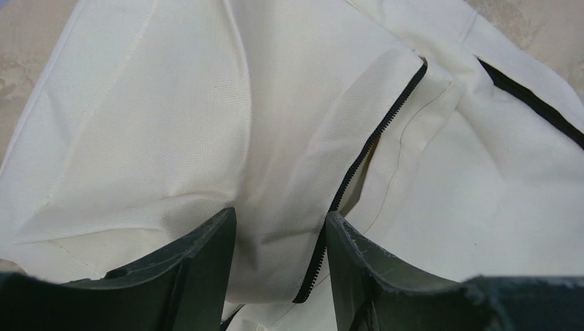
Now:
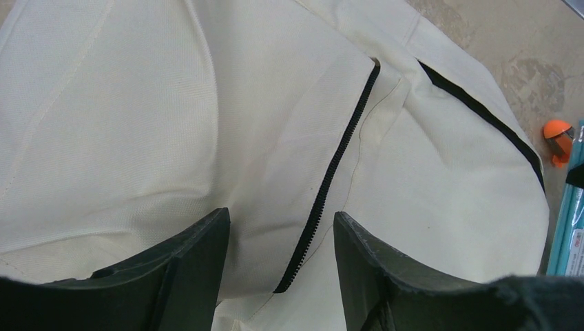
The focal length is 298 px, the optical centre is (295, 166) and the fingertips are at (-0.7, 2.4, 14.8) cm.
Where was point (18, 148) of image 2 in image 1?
[71, 142]
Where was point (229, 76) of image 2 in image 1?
[265, 75]
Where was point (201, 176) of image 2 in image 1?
[229, 181]
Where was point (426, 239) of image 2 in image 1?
[472, 257]
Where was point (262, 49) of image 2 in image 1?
[300, 48]
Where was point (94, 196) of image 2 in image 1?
[132, 190]
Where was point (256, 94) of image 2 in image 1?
[291, 94]
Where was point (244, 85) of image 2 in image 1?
[279, 85]
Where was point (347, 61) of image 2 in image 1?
[390, 60]
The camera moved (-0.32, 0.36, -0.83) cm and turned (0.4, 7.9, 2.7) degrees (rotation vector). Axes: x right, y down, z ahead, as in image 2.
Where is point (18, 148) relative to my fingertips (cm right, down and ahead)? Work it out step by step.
Same point in image 1: (71, 142)
Lens distortion: small
With the camera's turn undone = (71, 142) rotated by (-0.4, -7.9, -2.7) degrees = (-2, 154)
Disparity in x = -2 - 18 = -20 px
Pixels from centre = -2 - 295 = -297 px
Depth = (focal length * move right - pixels from centre * move ahead) / disparity = (298 * (-0.32) - (-297) * (-0.83)) / (-20) = (-95.36 - 246.51) / (-20) = -341.87 / (-20) = 17.1 cm
Right of the camera: about -16.1 cm
Down from the camera: about -1.0 cm
From the fingertips = (right, down, depth) - fingertips = (-16.1, -1.0, 17.1) - (-0.7, 2.4, 14.8) = (-15.4, -3.4, 2.3) cm
Between the fingers? no
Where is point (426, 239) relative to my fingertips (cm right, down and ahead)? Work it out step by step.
Same point in image 1: (472, 257)
Lens distortion: small
With the camera's turn undone = (472, 257) rotated by (-0.4, -7.9, -2.7) degrees = (424, 246)
Disparity in y = 246 - 239 = 7 px, too small to triangulate
Depth by eye: about 23.1 cm
Right of the camera = (x - centre x) * depth / focal length = (426 - 295) * 23.1 / 298 = 10.2 cm
Down from the camera = (y - centre y) * depth / focal length = (239 - 166) * 23.1 / 298 = 5.7 cm
From the fingertips = (right, down, depth) - fingertips = (10.2, 5.7, 23.1) - (-0.7, 2.4, 14.8) = (10.9, 3.3, 8.3) cm
Between the fingers? no
